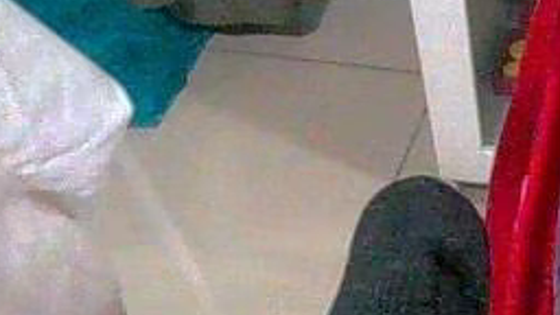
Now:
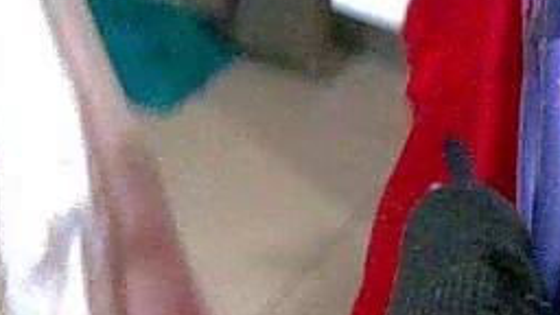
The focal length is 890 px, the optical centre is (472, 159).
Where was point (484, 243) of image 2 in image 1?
on the gripper
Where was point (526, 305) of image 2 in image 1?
on the gripper
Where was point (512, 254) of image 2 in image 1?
on the gripper
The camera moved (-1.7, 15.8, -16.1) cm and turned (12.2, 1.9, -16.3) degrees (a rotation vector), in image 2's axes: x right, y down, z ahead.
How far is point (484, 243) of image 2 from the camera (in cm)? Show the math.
In image 1: it moves with the camera, so can't triangulate
Estimated depth ≈ 7.8 cm
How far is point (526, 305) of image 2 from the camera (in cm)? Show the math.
In image 1: it moves with the camera, so can't triangulate
Estimated depth ≈ 7.4 cm
